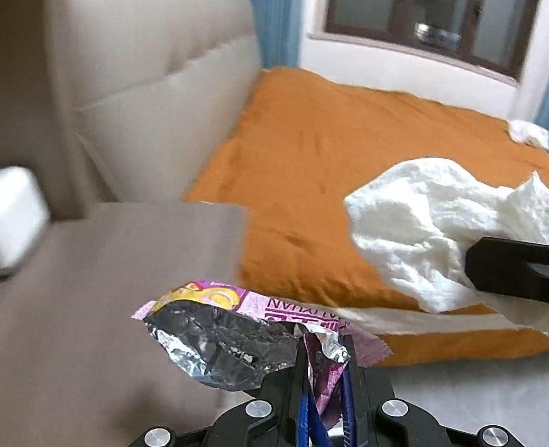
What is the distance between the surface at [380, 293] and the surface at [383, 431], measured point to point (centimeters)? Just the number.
67.9
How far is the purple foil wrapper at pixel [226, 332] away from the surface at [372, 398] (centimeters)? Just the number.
7.0
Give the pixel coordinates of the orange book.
Not in the image
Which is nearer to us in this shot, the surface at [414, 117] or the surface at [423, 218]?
surface at [423, 218]
